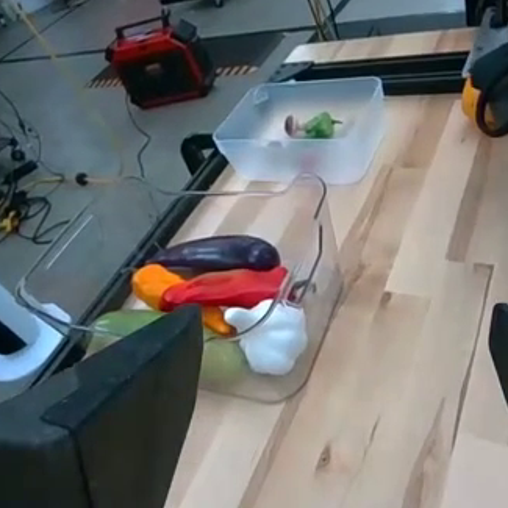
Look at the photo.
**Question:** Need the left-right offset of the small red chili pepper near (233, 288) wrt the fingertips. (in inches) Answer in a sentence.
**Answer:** The left-right offset of the small red chili pepper near (233, 288) with respect to the end effector is 2.8 in to the left.

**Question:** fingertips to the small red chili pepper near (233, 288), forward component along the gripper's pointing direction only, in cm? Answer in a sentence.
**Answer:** For the fingertips to be even with the small red chili pepper near (233, 288), the arm must advance 30.3 cm.

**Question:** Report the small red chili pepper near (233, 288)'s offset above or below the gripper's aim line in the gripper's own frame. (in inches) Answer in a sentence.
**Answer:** The up/down move of the end effector in its own frame that lines it up with the small red chili pepper near (233, 288) is 5.4 in down.

